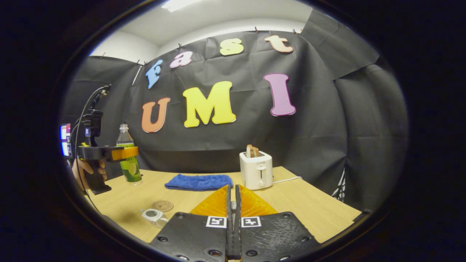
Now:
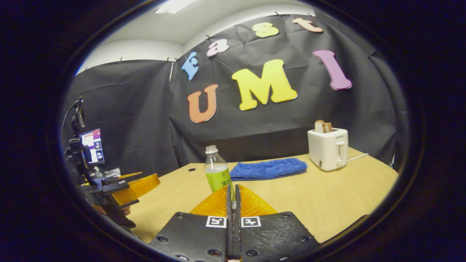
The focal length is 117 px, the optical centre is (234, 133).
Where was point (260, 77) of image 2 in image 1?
[206, 97]
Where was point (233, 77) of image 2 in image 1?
[183, 94]
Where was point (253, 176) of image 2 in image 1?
[186, 187]
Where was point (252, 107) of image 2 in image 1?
[194, 125]
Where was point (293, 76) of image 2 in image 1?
[238, 100]
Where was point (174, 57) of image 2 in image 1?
[144, 61]
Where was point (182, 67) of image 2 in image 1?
[146, 74]
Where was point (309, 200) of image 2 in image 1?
hidden
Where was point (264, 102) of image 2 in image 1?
[205, 122]
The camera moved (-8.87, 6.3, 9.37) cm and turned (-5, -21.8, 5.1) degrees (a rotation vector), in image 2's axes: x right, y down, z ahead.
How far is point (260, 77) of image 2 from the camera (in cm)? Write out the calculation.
In image 1: (206, 97)
Lens distortion: too large to triangulate
Estimated depth: about 64.0 cm
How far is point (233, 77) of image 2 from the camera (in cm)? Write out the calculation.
In image 1: (183, 94)
Lens distortion: too large to triangulate
Estimated depth: about 73.8 cm
